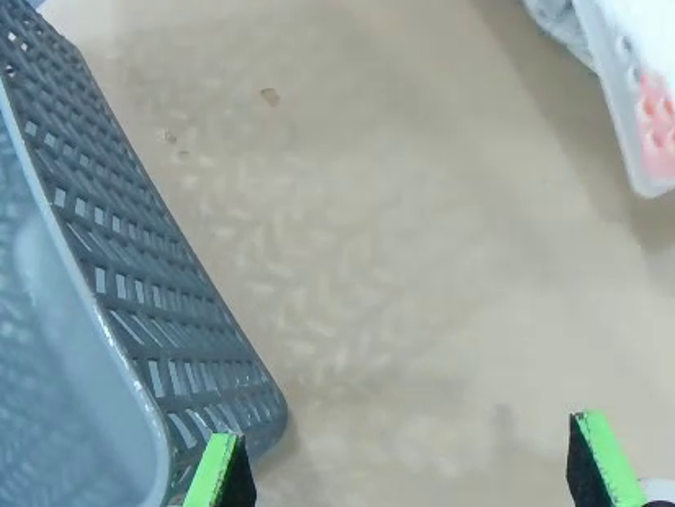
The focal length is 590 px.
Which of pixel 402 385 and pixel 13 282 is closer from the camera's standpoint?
pixel 402 385

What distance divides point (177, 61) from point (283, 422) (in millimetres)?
203

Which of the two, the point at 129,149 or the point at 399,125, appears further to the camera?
the point at 129,149

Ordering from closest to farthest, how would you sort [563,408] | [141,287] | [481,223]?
[141,287] → [563,408] → [481,223]

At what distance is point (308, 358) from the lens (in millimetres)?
269

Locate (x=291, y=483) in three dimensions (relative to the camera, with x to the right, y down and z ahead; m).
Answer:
(-0.023, 0.106, 0.261)

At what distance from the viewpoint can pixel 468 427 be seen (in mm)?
246

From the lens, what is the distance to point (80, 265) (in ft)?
0.530

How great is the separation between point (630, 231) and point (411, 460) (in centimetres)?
14.2

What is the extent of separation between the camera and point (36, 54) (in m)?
0.248

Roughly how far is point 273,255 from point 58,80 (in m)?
0.139

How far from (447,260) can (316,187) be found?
0.235 ft

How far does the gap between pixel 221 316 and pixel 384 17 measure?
17.0cm

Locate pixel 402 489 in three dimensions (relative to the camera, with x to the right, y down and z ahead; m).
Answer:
(0.027, 0.105, 0.248)

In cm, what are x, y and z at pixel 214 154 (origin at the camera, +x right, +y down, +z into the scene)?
(-6.4, -5.1, 29.8)

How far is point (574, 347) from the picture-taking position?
240 millimetres

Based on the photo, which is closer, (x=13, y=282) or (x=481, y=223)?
(x=481, y=223)

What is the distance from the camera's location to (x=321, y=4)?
29.9 cm

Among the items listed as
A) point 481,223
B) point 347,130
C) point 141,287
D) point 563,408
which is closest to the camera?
point 141,287

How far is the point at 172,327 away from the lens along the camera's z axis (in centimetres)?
20.3

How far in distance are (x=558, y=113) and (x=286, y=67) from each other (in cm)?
13.9

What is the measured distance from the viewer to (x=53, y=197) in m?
0.173

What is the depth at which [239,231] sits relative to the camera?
0.942 ft
